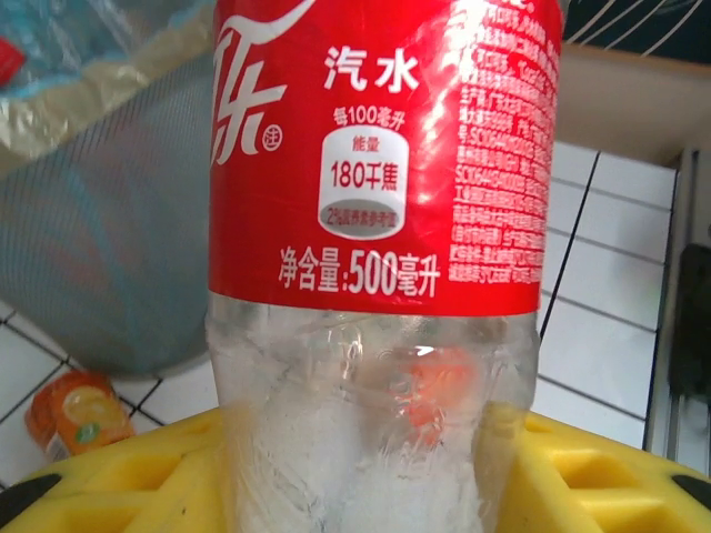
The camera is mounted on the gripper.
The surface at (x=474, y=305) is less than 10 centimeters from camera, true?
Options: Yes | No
Yes
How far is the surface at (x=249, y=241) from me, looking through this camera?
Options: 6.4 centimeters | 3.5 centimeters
6.4 centimeters
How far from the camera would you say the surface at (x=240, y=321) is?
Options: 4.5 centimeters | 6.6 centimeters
6.6 centimeters
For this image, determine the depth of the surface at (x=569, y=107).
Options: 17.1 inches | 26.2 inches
26.2 inches
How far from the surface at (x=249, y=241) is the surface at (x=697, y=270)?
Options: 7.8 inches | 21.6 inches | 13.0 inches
21.6 inches
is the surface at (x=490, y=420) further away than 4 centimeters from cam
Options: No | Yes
Yes
